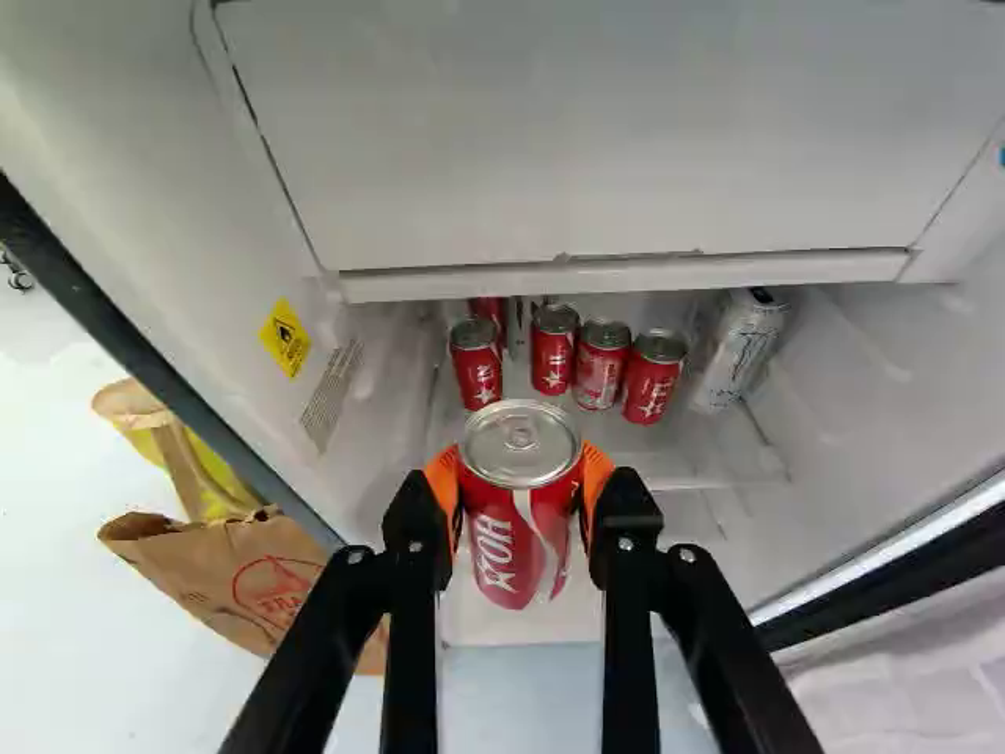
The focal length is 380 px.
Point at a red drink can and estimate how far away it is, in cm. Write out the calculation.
Pixel: (605, 341)
Edge pixels: (576, 360), (623, 369)
Size in pixels = √((623 - 576)² + (369 - 360)²) = 48 px
True size ≈ 5.0 cm
Depth = focal length · true size / size in pixels = 380 · 5.0 / 48 = 39.6 cm
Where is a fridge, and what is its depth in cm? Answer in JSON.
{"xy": [350, 168], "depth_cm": 16.5}
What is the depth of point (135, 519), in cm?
46.1
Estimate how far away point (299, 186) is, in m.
0.17
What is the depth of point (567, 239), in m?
0.20
